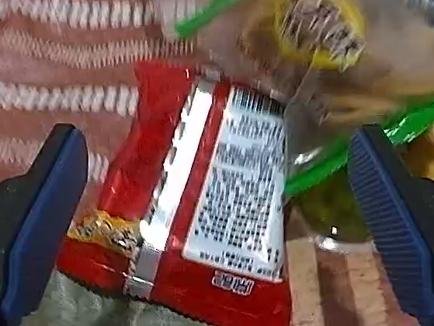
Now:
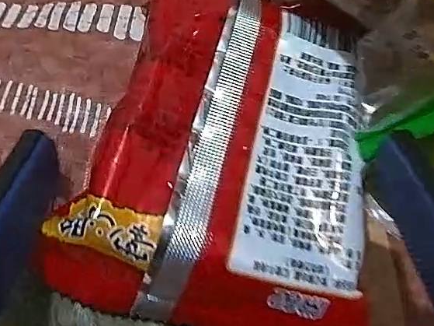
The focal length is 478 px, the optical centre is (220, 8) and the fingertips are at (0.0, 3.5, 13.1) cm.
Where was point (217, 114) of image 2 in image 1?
[180, 159]
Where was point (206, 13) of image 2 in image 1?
[175, 93]
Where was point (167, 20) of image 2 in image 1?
[149, 99]
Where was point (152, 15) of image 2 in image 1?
[141, 95]
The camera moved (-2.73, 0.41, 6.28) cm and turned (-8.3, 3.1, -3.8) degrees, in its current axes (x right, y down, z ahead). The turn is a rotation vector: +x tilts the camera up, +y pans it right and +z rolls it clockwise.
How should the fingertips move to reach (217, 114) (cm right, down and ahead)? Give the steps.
Match in image 1: (180, 159)
Lens distortion: small
Corrected for the turn = (180, 159) rotated by (8.3, -3.1, 3.8) degrees = (148, 83)
Shift in x = 148 - 217 = -69 px
Pixels from centre = 148 - 220 = -72 px
Depth = (focal length * move right - pixels from centre * move ahead) / shift = (478 * (-2.73) - (-72) * 6.28) / (-69) = (-1304.94 - (-452.16)) / (-69) = -852.78 / (-69) = 12.4 cm
Right of the camera = (x - centre x) * depth / focal length = (217 - 220) * 12.4 / 478 = -0.1 cm
Down from the camera = (y - centre y) * depth / focal length = (114 - 8) * 12.4 / 478 = 2.7 cm
From the fingertips = (right, down, depth) - fingertips = (-0.1, 2.7, 12.4) - (0.0, 3.5, 13.1) = (-0.1, -0.8, -0.7) cm
Between the fingers? yes
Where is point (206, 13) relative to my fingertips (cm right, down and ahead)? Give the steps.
Match in image 1: (175, 93)
Lens distortion: small
Corrected for the turn = (175, 93) rotated by (8.3, -3.1, 3.8) degrees = (146, 19)
Shift in x = 146 - 206 = -60 px
Pixels from centre = 146 - 220 = -74 px
Depth = (focal length * move right - pixels from centre * move ahead) / shift = (478 * (-2.73) - (-74) * 6.28) / (-60) = (-1304.94 - (-464.72)) / (-60) = -840.22 / (-60) = 14.0 cm
Right of the camera = (x - centre x) * depth / focal length = (206 - 220) * 14.0 / 478 = -0.4 cm
Down from the camera = (y - centre y) * depth / focal length = (13 - 8) * 14.0 / 478 = 0.1 cm
From the fingertips = (right, down, depth) - fingertips = (-0.4, 0.1, 14.0) - (0.0, 3.5, 13.1) = (-0.4, -3.4, 0.9) cm
Between the fingers? no
